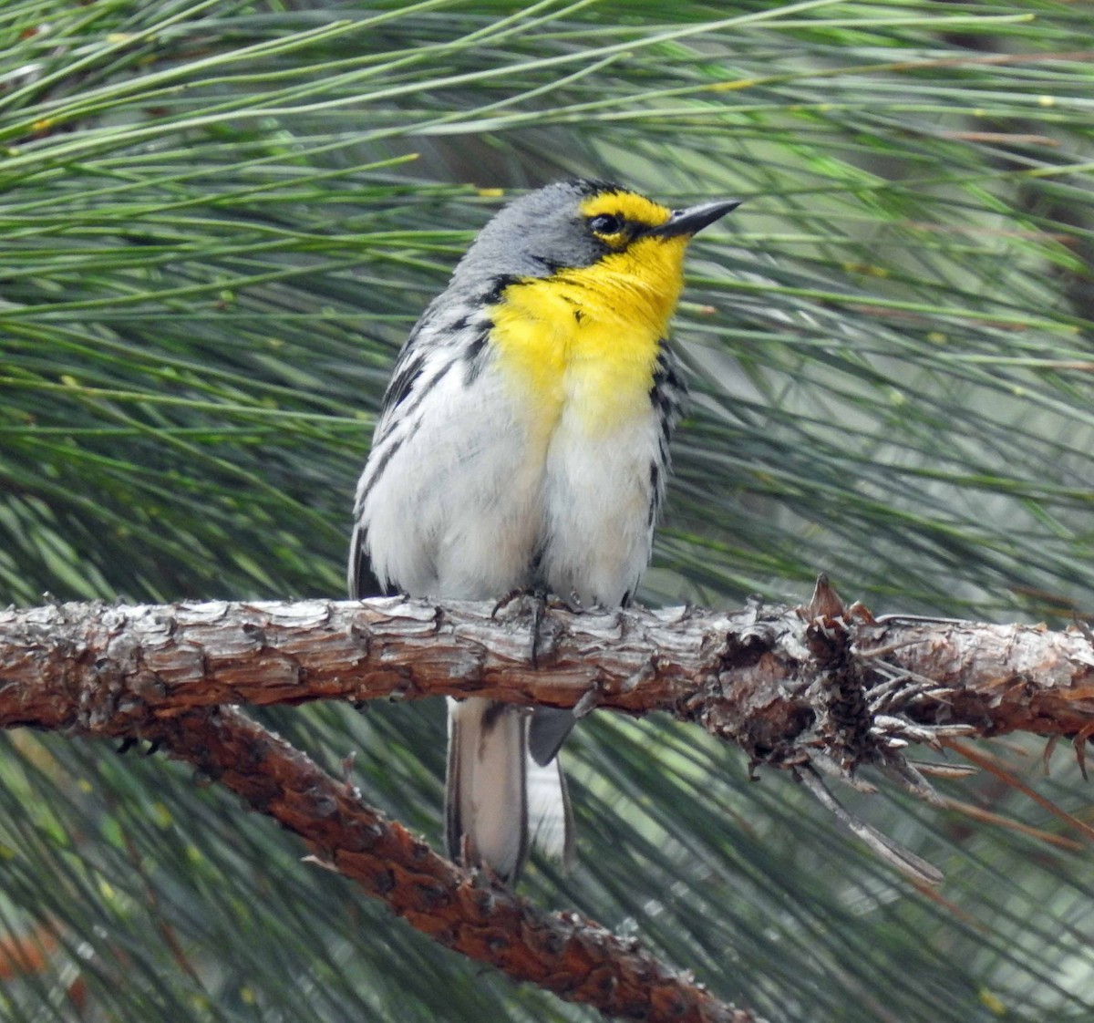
Query: 0.03m wide hole, the warbler seen at column 529, row 464 pass or not
Reply YES or NO.
Result: NO
Query: What is the distance between the camera and the warbler seen at column 529, row 464? (in m)
Result: 0.365m
